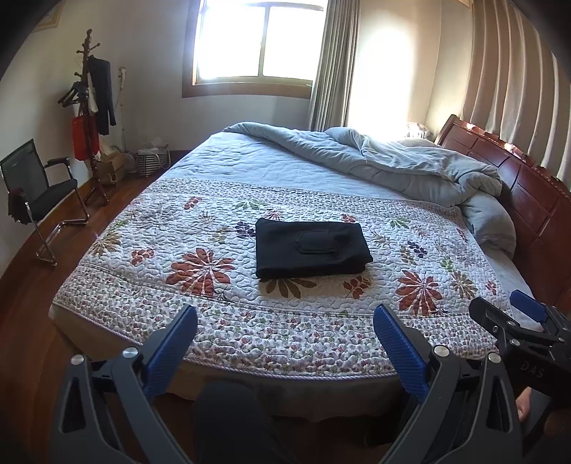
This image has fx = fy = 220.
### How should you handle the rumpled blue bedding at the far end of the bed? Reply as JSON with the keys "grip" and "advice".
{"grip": "pinch a fold of the fabric", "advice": "lift slowly and avoid snagging or dragging the cloth"}

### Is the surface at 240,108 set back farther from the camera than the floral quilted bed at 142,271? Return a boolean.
True

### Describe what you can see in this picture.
A bedroom with a large bed under a floral cover, a dark rectangular item lying on it, rumpled blue bedding near a bright window, a chair and a coat rack on the left, and black gripper arms in the foreground.

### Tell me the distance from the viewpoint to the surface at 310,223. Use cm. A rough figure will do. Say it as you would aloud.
Sixty-six centimetres

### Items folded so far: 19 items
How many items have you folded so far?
I have folded 19 items so far.

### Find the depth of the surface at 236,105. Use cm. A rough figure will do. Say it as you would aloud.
One hundred eighty-nine centimetres

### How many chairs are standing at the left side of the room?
One chair

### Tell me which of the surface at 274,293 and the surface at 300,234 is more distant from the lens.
The surface at 300,234

